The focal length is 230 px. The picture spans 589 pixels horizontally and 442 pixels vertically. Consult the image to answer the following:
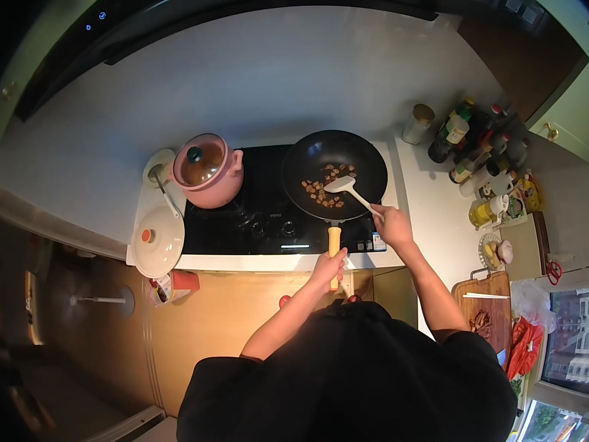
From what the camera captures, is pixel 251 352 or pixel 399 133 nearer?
pixel 251 352

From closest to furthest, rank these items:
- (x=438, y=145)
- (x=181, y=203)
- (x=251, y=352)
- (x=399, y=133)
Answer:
(x=251, y=352), (x=438, y=145), (x=399, y=133), (x=181, y=203)

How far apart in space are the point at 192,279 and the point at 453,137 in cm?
166.8

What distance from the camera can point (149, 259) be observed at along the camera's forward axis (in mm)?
794

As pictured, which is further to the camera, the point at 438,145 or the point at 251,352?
the point at 438,145

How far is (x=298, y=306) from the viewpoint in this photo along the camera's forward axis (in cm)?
48.2

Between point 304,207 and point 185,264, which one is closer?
point 304,207

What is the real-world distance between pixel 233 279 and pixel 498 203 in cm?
157.8

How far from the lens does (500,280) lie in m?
0.551

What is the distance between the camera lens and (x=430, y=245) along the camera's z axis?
65.3 centimetres

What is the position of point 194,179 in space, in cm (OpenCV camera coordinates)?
(-30.3, -12.6, 63.6)

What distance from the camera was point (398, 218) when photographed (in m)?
0.458

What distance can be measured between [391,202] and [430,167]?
213 millimetres

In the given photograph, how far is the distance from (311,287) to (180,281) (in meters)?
1.202

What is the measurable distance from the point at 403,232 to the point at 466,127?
1.532 ft

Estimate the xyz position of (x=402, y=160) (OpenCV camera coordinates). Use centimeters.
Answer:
(39.1, -22.5, 74.5)

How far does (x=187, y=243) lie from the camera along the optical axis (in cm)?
81.0

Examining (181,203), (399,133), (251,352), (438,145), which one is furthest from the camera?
(181,203)

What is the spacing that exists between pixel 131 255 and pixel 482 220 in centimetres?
144.9

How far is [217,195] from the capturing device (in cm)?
71.5

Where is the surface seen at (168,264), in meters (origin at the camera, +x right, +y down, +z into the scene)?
(-0.516, 0.172, 0.816)

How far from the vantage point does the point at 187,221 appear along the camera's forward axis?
823 millimetres

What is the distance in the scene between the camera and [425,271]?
0.403 meters
